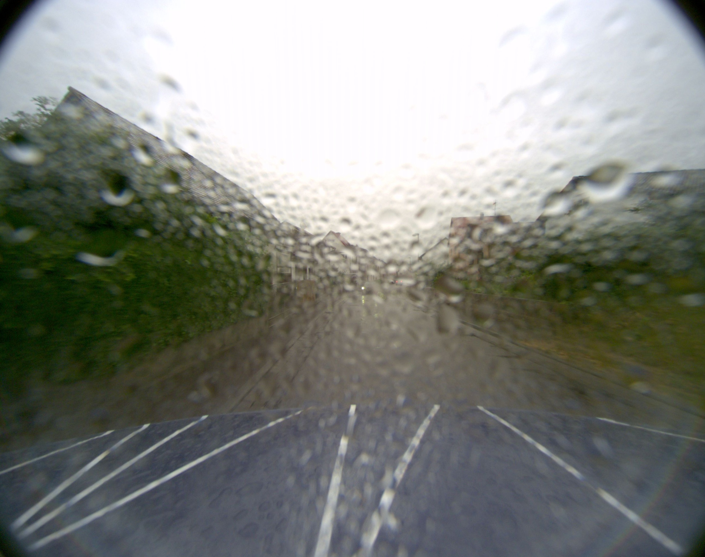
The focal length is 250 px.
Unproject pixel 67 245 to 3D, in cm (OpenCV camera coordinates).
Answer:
(-342, -43, 296)

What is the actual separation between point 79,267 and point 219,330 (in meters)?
2.75

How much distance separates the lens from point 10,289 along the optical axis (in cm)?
246

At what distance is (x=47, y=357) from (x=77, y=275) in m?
0.88

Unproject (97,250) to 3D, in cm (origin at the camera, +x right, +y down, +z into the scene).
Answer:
(-331, -40, 320)

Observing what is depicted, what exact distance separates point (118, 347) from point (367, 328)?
6.70 metres

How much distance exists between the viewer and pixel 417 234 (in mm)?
25892

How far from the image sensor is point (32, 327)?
99.3 inches

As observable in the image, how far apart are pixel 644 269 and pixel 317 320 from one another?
393 inches

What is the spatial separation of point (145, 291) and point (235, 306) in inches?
93.3

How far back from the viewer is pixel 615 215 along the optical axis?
13.6 metres

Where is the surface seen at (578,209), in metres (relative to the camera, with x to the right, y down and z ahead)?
(14.99, -4.82, 16.53)

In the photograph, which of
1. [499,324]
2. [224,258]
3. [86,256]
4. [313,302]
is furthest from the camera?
[313,302]

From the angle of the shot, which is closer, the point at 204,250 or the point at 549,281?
the point at 204,250

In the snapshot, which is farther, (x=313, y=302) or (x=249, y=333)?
(x=313, y=302)

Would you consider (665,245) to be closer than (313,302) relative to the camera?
Yes

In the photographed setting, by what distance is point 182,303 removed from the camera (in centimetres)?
397

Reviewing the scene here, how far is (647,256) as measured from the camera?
6.22m

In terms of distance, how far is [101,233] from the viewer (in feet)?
10.4

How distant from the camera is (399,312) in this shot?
42.0 ft

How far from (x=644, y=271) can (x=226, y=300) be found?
10.1 meters

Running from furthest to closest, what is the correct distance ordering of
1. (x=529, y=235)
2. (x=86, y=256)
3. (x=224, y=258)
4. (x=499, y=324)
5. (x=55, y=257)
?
(x=529, y=235)
(x=499, y=324)
(x=224, y=258)
(x=86, y=256)
(x=55, y=257)

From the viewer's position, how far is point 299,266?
2175 cm
